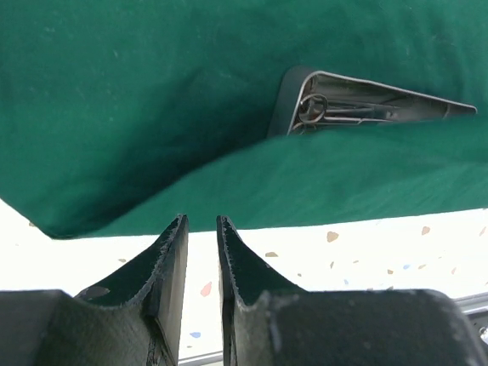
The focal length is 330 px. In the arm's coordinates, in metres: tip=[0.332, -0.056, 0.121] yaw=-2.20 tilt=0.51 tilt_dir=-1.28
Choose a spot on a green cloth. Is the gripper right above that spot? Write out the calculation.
Green cloth: pixel (105, 77)
Where the gripper would land: (160, 138)
Offset right in the picture ≈ -0.032 m
Offset up in the picture ≈ 0.045 m
Picture right, in the arm's axes = (cos(yaw), sin(yaw)) = (cos(-2.20), sin(-2.20)) = (-0.589, -0.808)
Picture up, in the arm's axes = (-sin(yaw), cos(yaw)) = (0.808, -0.589)
Move = offset right × picture right + offset up × picture up = -0.032 × (-0.589, -0.808) + 0.045 × (0.808, -0.589) = (0.055, -0.001) m
Goal = tip + move = (0.332, -0.056) + (0.055, -0.001) = (0.387, -0.057) m
Distance to move = √(0.055² + (-0.001)²) = 0.055 m
Lined up (within 0.02 m)? 0.055 ≥ 0.02, so no
